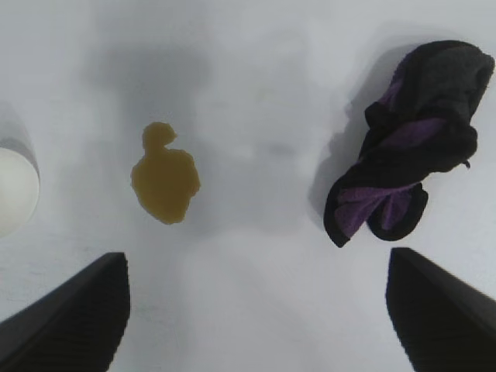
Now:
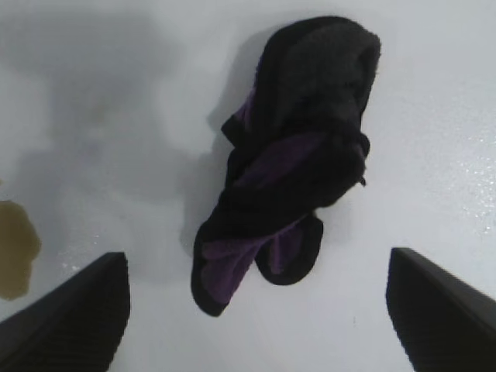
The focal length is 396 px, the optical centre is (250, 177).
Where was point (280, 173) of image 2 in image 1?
[414, 142]
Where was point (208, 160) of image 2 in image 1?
[339, 139]
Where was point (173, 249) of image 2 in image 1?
[300, 202]
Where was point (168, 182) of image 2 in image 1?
[305, 151]
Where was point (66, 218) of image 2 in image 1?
[222, 168]
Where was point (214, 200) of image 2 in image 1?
[338, 169]
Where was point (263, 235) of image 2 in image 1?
[391, 187]
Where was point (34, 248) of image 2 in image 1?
[194, 188]
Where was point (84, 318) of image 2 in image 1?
on the gripper
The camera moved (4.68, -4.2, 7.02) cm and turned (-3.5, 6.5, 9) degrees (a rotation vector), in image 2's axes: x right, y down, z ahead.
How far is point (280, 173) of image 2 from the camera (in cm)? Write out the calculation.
In image 1: (414, 142)
Lens distortion: small
Corrected for the turn = (414, 142) rotated by (3.5, -6.5, -9) degrees = (356, 98)
Shift in x = 356 - 280 = 76 px
Pixels from centre = 356 - 250 = 106 px
Depth = (focal length * move right - pixels from centre * move ahead) / shift = (396 * 4.68 - 106 * 7.02) / 76 = (1853.28 - 744.12) / 76 = 1109.16 / 76 = 14.6 cm
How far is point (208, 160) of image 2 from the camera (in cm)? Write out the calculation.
In image 1: (339, 139)
Lens distortion: small
Corrected for the turn = (339, 139) rotated by (3.5, -6.5, -9) degrees = (285, 106)
Shift in x = 285 - 208 = 77 px
Pixels from centre = 285 - 250 = 35 px
Depth = (focal length * move right - pixels from centre * move ahead) / shift = (396 * 4.68 - 35 * 7.02) / 77 = (1853.28 - 245.7) / 77 = 1607.58 / 77 = 20.9 cm
